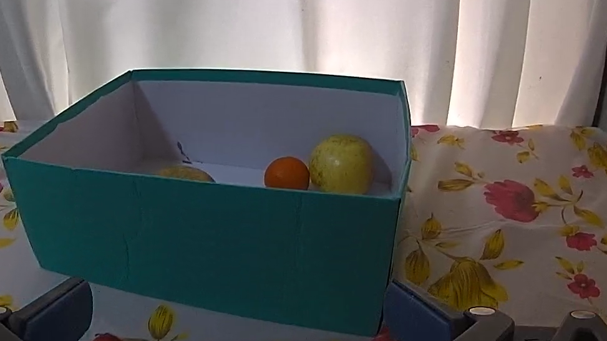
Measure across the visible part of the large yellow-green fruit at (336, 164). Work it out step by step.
Real size ~ 5.7 cm
Opposite edges: (309, 164), (372, 164)
Apparent size = 372 - 309 = 63 px
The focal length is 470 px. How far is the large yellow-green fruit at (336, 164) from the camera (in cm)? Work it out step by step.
Distance from the camera = focal length * real size / apparent size = 470 * 5.7 / 63 = 42.5 cm
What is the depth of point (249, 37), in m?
0.54
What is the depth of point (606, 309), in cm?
26.4
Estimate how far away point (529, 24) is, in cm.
46.6
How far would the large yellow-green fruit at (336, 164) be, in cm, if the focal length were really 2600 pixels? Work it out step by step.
Distance from the camera = focal length * real size / apparent size = 2600 * 5.7 / 63 = 235.2 cm
